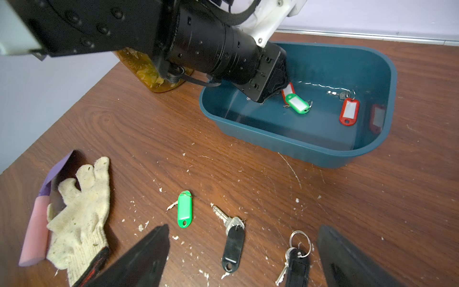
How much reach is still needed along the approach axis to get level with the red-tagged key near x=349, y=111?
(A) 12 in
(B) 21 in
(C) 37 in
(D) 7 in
D
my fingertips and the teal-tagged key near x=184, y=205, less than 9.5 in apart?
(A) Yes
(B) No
A
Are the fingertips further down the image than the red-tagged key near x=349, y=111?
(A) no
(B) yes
B
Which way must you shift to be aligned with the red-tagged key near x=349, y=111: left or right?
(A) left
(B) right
B
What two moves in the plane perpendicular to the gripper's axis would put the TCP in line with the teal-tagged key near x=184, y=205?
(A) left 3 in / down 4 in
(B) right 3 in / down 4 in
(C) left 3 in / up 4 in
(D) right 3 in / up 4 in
A
